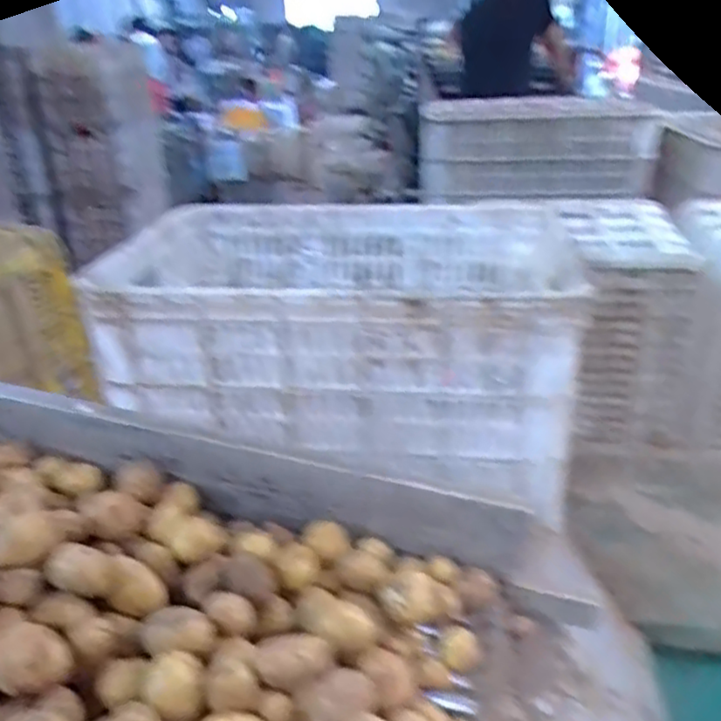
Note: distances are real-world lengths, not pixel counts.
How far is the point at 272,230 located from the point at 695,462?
70.5 cm

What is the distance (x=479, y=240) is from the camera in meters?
0.974

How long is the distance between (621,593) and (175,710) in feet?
2.005

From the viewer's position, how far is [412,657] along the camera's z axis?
0.637 meters

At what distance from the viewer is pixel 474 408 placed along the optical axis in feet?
2.346

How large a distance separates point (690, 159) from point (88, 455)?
4.203 feet

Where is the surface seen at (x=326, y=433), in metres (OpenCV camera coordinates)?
(-0.037, 0.079, 0.755)

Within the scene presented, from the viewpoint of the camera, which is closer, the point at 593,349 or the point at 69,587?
the point at 69,587

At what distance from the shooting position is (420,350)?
0.693m

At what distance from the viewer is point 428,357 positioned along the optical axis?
698mm

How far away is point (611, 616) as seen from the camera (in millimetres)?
866

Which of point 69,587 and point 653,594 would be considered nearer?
point 69,587

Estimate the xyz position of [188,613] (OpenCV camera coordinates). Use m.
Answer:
(-0.143, 0.210, 0.578)

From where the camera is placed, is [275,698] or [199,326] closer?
[275,698]

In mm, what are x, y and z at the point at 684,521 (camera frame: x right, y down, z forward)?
(440, 219, 944)

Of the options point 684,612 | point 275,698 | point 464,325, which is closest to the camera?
point 275,698

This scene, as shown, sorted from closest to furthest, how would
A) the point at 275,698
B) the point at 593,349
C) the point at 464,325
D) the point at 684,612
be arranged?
the point at 275,698 → the point at 464,325 → the point at 684,612 → the point at 593,349

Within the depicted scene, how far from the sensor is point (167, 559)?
24.10 inches

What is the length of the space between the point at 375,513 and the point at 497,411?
0.169m

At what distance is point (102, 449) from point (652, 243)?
0.797 metres

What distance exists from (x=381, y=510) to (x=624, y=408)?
50.2 cm

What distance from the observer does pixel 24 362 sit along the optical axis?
43.79 inches

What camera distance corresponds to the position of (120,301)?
71.0 centimetres
